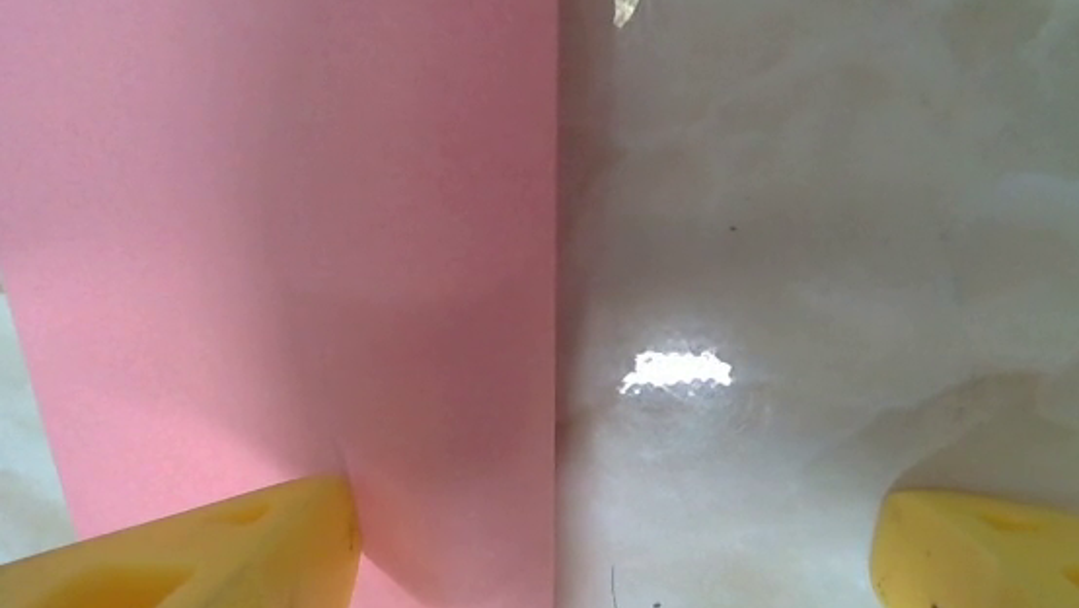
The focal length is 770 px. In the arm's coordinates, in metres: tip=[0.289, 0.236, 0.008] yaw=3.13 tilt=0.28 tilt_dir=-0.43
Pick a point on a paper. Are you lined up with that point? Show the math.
Paper: at (295, 137)
Where the gripper would land: (636, 492)
Error right in the picture: about -0.038 m
Error up in the picture: about 0.046 m
Picture right, in the arm's axes = (cos(yaw), sin(yaw)) = (cos(3.13), sin(3.13)) = (-1.000, 0.012)
Picture up, in the arm's axes = (-sin(yaw), cos(yaw)) = (-0.012, -1.000)
Move = error right * picture right + error up * picture up = -0.038 * (-1.000, 0.012) + 0.046 * (-0.012, -1.000) = (0.037, -0.046) m
Goal = tip + move = (0.289, 0.236) + (0.037, -0.046) = (0.326, 0.190) m
Distance to move = sqrt(0.037^2 + (-0.046)^2) = 0.059 m
Lined up (within 0.02 m)? 0.059 >= 0.02, so no
